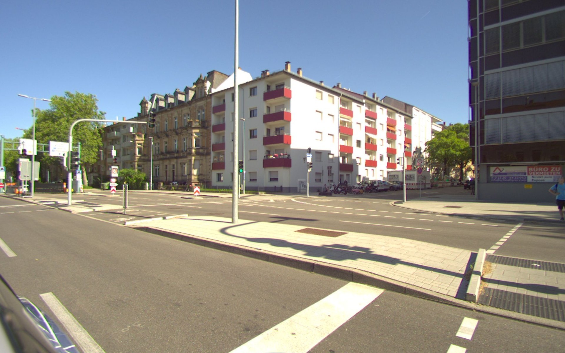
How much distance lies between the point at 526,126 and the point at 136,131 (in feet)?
202

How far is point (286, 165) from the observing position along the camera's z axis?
115 ft

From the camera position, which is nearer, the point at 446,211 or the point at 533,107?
the point at 446,211

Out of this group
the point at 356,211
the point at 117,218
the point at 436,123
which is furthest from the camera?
the point at 436,123

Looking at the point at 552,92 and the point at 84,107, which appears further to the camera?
the point at 84,107

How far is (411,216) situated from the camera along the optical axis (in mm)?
13944

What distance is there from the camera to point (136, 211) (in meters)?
15.3

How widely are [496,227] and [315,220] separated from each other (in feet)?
20.8

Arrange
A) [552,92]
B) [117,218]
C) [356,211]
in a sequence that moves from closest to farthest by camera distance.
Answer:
[117,218] → [356,211] → [552,92]

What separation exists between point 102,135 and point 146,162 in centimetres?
2667

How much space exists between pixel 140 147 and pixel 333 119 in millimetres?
37617

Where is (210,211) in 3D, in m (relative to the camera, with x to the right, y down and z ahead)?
(-3.60, 1.84, 15.55)

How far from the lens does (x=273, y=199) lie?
27397mm

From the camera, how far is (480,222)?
37.8 ft

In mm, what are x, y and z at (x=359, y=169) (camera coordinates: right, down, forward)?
(13109, -955, 47304)

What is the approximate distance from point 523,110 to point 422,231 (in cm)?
1845

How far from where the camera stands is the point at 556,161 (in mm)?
19337

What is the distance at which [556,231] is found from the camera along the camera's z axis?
9.31 metres

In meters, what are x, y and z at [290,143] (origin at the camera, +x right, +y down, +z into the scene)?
(1.48, -3.72, 35.62)

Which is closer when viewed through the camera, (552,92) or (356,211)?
(356,211)

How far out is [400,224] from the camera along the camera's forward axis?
10405 millimetres

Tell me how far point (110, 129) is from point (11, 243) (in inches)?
2741

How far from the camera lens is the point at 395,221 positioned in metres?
11.4
